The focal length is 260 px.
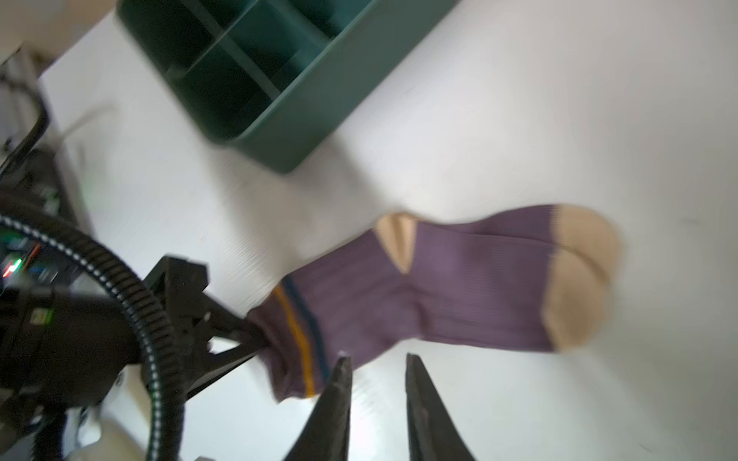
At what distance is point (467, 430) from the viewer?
0.20 metres

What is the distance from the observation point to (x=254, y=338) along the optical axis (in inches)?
8.76

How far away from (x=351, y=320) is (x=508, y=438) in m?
0.15

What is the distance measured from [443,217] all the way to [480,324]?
0.09 metres

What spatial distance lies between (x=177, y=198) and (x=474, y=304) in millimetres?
343

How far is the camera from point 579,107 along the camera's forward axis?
0.24 meters

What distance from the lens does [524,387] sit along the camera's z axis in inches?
7.98

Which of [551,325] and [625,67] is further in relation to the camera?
[625,67]

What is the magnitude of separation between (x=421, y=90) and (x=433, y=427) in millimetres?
275

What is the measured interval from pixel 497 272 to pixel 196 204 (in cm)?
32.7

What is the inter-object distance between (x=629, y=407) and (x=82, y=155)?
2.117ft

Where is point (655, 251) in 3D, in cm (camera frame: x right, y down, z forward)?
(22.0, 2.0, 20.4)

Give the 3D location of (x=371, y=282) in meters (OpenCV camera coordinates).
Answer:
(-0.005, 0.050, 0.239)

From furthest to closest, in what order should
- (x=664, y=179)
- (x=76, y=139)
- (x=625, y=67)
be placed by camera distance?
(x=76, y=139) > (x=625, y=67) > (x=664, y=179)

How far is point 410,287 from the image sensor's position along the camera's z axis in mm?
231

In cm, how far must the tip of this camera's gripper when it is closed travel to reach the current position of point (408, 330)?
13.9

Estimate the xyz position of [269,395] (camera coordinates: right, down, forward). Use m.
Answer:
(-0.100, 0.149, 0.240)

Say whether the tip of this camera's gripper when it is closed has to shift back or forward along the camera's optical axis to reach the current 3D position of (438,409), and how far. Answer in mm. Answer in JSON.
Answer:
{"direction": "back", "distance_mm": 26}

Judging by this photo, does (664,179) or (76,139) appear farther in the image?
(76,139)

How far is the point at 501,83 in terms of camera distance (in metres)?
0.26

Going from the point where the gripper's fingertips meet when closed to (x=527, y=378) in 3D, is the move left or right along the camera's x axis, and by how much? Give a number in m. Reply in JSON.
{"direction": "right", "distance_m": 0.119}

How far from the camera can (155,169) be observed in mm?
322

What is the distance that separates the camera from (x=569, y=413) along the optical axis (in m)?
0.19

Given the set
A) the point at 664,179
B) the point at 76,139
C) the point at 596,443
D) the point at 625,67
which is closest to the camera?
the point at 596,443

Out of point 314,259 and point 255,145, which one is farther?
point 314,259

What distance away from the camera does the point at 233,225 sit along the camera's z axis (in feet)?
0.93

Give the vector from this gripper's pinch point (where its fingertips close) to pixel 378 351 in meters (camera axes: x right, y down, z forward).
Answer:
(0.002, 0.055, 0.134)
